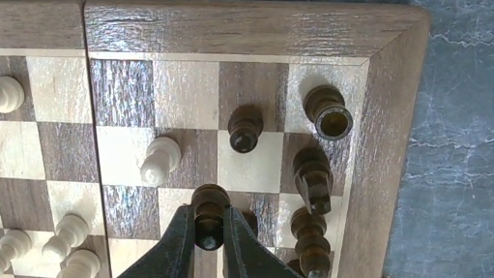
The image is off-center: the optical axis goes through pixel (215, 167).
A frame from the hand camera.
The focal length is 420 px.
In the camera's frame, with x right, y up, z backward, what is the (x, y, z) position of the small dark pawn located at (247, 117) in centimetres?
(1.3, 2.1, -17.8)
